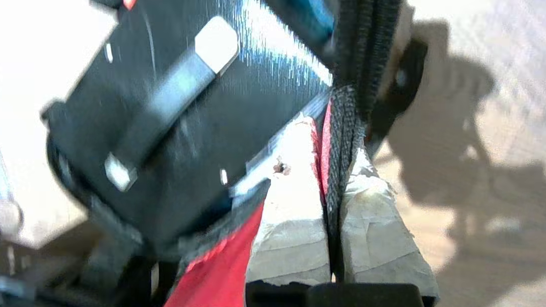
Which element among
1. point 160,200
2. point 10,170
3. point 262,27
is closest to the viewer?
point 262,27

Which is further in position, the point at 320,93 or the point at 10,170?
the point at 10,170

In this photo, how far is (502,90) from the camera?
36.0cm

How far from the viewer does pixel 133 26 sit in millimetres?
268

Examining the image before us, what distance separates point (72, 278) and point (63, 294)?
0.04m

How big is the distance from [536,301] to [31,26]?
2.726 feet

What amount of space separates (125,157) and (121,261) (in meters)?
0.22

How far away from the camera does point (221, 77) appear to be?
261mm

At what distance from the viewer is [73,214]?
61.8 centimetres

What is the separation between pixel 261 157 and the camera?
27.7cm

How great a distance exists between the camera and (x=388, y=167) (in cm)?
42.7

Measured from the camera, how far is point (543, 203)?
0.39 m

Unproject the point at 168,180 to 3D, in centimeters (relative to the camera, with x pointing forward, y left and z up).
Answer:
(31.6, 9.9, -2.6)

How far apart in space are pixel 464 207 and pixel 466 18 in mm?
238

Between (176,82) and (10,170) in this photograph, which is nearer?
(176,82)

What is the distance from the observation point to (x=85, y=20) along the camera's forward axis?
1.543 feet

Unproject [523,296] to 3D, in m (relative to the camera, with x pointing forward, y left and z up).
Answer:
(0.441, -0.357, -0.205)

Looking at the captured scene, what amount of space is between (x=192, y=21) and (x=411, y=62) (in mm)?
258

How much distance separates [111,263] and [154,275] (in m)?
0.07

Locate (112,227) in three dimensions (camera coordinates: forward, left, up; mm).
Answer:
(348, 166, -76)

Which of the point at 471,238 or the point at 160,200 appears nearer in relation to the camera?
the point at 160,200

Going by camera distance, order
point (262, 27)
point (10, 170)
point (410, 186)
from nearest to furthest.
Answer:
point (262, 27), point (410, 186), point (10, 170)

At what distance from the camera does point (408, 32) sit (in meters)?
0.37
